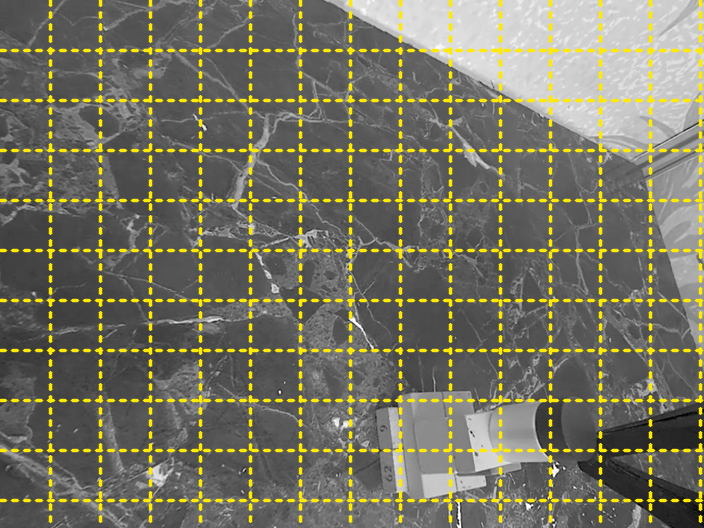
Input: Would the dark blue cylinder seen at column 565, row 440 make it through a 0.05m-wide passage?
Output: Yes.
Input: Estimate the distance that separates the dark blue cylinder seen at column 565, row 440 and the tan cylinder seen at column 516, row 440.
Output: 0.028m.
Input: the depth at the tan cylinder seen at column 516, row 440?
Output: 0.247m.
